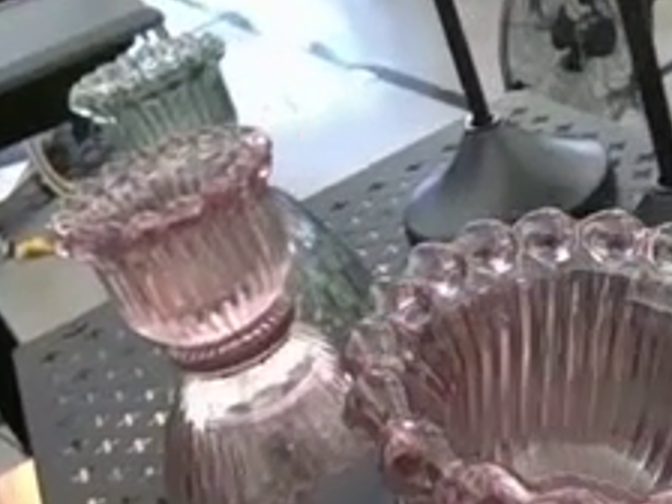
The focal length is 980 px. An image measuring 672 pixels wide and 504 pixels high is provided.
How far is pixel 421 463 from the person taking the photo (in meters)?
0.077

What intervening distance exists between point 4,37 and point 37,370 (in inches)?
28.45

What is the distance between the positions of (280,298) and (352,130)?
3.222 metres

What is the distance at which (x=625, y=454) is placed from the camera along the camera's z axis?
9.2cm

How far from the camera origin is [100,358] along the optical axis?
0.325 m

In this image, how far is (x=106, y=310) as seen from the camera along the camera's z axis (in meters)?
0.357

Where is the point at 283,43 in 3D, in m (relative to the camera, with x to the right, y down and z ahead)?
(-0.231, -0.986, 4.746)

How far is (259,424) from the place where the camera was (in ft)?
0.577

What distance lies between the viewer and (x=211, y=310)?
7.04 inches

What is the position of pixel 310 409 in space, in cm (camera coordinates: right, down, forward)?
(-0.4, 2.8, 17.6)

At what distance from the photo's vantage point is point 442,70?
3573mm

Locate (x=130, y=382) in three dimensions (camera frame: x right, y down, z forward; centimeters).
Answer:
(-6.1, 4.0, 30.3)

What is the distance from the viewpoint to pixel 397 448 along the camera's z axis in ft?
0.253

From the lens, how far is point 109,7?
3.045ft

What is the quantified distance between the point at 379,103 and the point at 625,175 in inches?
128.74
